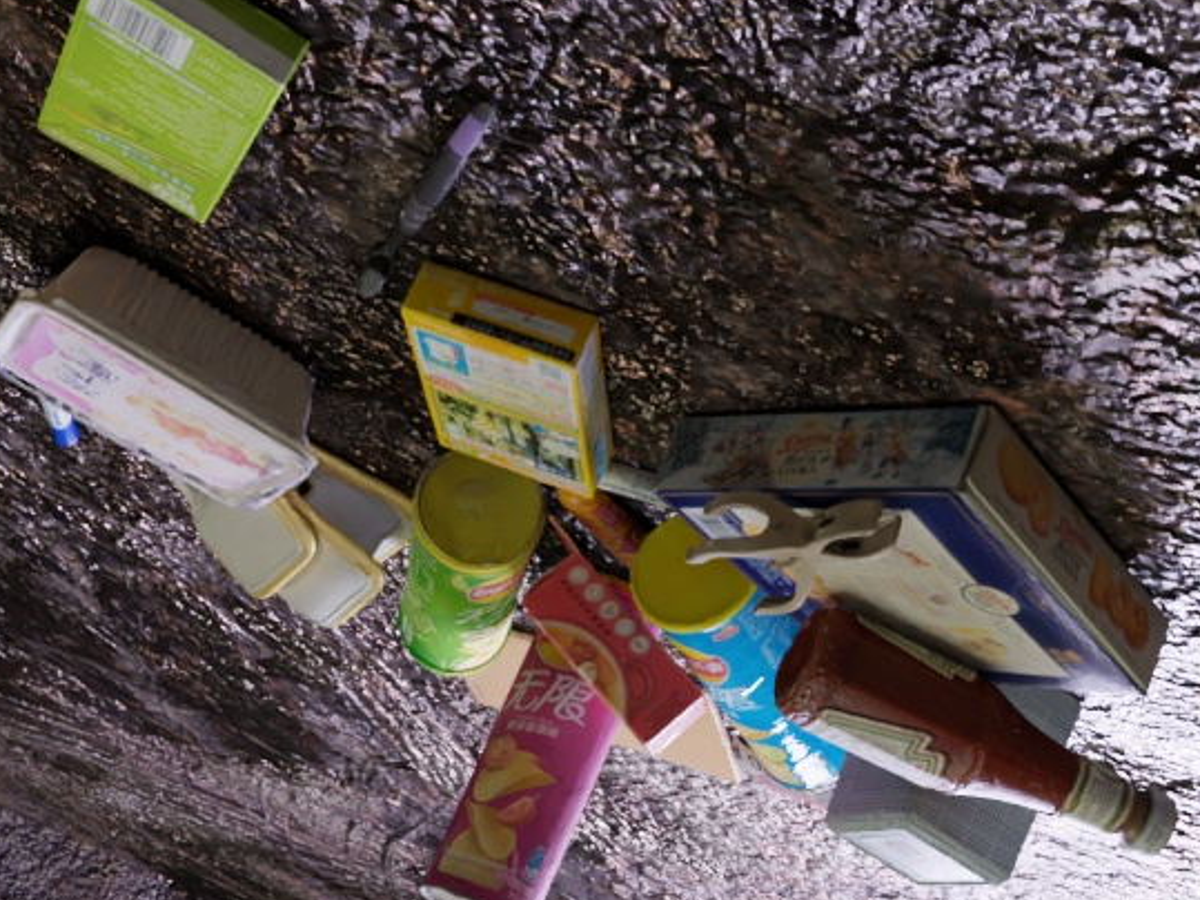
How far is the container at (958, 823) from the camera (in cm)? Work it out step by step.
Edge pixels: (827, 825), (1080, 701)
True span parallel to the image plane ≈ 15.1 cm
Span in the image = √((1080 - 827)² + (825 - 701)²) = 282 px
Focal length ≈ 2040 px
Depth = focal length × true span / span in the image = 2040 × 15.1 / 282 = 109.2 cm
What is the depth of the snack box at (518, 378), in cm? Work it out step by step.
Edge pixels: (407, 339), (607, 408)
True span parallel to the image plane ≈ 10.1 cm
Span in the image = √((607 - 407)² + (408 - 339)²) = 212 px
Depth = focal length × true span / span in the image = 2040 × 10.1 / 212 = 97.2 cm
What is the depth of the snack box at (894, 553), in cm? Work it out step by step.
Edge pixels: (669, 445), (1168, 621)
True span parallel to the image plane ≈ 24.7 cm
Span in the image = √((1168 - 669)² + (621 - 445)²) = 529 px
Depth = focal length × true span / span in the image = 2040 × 24.7 / 529 = 95.3 cm
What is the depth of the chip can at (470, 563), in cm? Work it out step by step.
Edge pixels: (499, 467), (426, 670)
True span parallel to the image plane ≈ 12.5 cm
Span in the image = √((499 - 426)² + (670 - 467)²) = 216 px
Depth = focal length × true span / span in the image = 2040 × 12.5 / 216 = 118.1 cm
